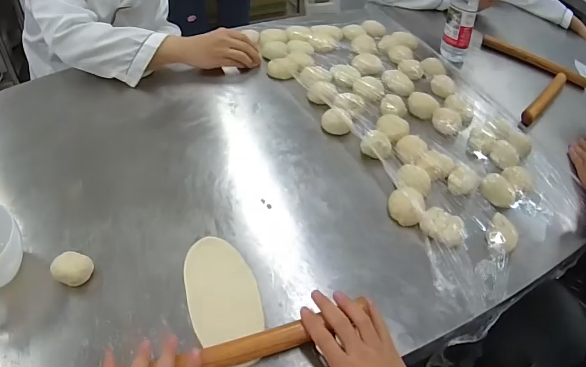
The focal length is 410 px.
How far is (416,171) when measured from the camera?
1.878 feet

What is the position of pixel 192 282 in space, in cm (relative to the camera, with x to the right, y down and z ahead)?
(-11.5, 11.6, 46.1)

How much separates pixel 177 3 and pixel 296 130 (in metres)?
1.42

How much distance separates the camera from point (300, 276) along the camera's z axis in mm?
474

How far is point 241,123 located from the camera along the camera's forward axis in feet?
2.19

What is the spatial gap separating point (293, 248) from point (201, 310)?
133mm

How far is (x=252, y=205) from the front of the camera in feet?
1.77

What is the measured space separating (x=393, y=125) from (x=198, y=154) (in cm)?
31.0

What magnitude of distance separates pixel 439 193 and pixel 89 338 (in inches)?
19.06

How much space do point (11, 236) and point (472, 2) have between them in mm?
890

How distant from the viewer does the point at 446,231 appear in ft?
1.68

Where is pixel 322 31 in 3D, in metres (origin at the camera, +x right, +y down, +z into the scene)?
(0.077, -0.333, 0.877)

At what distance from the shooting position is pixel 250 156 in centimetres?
61.1

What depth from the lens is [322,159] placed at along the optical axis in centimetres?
61.4

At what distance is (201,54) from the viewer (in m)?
0.73

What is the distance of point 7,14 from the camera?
2090 mm

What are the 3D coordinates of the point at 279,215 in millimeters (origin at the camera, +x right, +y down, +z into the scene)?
(-18, 41, 533)
